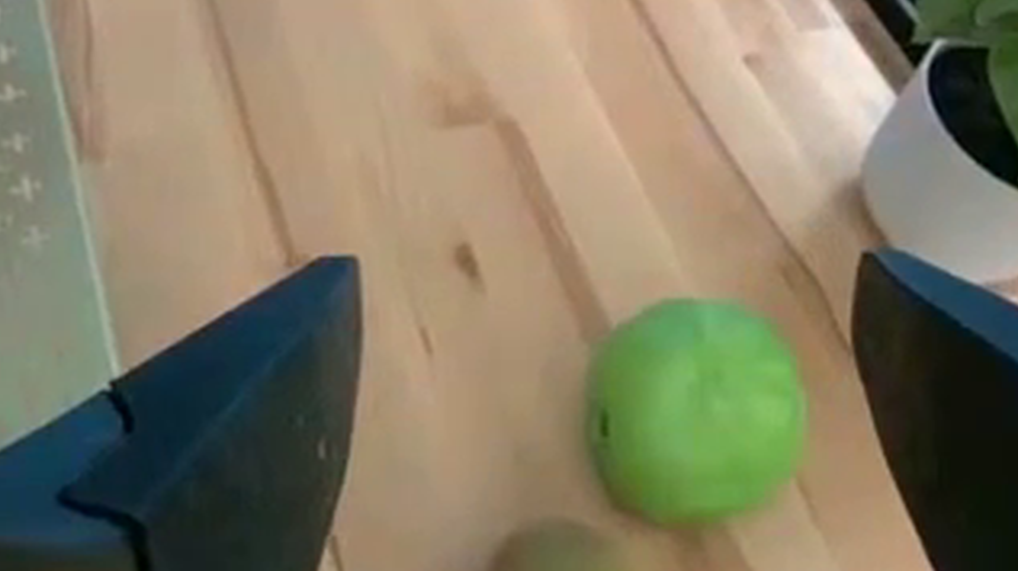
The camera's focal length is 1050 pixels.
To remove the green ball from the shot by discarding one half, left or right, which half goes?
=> Right
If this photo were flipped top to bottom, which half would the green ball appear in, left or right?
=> Right
